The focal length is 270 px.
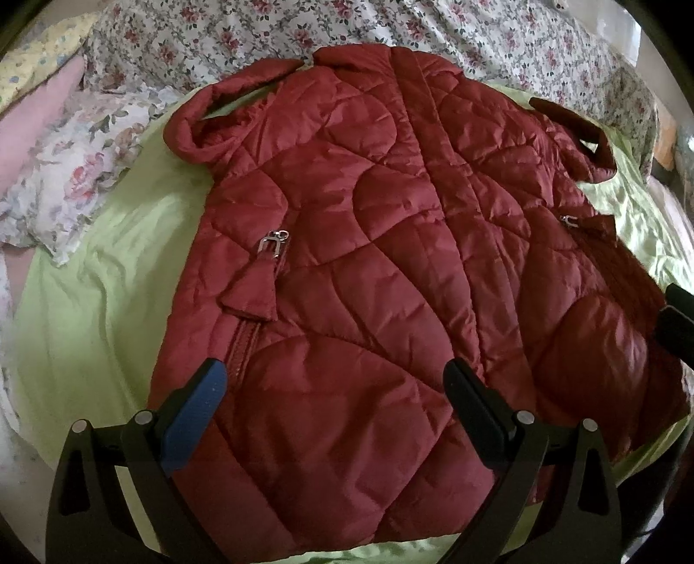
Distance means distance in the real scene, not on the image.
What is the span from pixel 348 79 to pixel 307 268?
0.965 ft

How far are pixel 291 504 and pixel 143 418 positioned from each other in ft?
0.34

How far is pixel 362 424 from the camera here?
0.14 metres

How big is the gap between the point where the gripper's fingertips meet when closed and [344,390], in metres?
0.04

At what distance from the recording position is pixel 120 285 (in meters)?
0.23

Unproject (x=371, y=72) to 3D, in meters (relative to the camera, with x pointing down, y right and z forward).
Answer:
(-0.310, 0.053, 0.299)

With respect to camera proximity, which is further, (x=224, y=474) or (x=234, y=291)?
(x=234, y=291)

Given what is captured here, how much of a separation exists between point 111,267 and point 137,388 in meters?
0.16

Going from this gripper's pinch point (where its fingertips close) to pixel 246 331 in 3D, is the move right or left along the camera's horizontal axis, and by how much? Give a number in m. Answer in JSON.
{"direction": "left", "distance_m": 0.061}

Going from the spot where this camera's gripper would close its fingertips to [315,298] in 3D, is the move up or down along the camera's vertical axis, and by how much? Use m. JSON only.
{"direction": "up", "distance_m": 0.025}

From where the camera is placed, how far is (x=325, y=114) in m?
0.27

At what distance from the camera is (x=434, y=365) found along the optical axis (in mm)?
163

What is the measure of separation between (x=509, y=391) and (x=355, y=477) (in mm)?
123

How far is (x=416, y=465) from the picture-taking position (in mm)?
129

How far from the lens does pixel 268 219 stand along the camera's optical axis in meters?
0.23

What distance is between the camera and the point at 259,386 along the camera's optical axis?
156 millimetres

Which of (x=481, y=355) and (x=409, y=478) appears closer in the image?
(x=409, y=478)

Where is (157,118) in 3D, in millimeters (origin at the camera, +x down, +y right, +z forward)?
(-326, -349, 363)

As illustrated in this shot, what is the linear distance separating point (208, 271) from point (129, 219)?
0.22 metres

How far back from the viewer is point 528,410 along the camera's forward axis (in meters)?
0.14

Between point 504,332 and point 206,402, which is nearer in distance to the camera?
point 206,402

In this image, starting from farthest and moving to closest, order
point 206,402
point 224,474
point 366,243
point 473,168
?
1. point 473,168
2. point 366,243
3. point 224,474
4. point 206,402

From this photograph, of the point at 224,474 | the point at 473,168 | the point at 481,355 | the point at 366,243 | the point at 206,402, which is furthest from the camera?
the point at 473,168

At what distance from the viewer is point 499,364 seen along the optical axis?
6.49 inches

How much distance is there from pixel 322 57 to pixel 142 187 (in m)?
0.34

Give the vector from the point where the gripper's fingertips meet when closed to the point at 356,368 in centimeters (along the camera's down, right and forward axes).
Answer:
(1.8, 1.4, 3.3)

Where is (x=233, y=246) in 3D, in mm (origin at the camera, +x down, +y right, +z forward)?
(-31, -85, 212)
